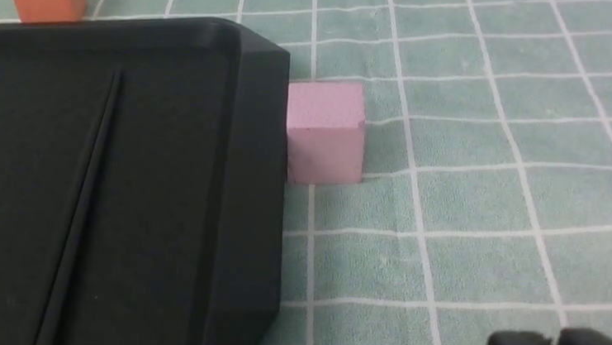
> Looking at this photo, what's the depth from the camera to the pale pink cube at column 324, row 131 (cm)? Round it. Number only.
33
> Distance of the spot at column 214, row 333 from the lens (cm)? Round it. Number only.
26
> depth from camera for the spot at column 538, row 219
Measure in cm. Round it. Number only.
33
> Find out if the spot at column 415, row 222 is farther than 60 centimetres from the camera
No.
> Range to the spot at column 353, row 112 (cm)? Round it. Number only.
34
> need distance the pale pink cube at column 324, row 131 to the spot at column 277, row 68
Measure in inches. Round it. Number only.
2
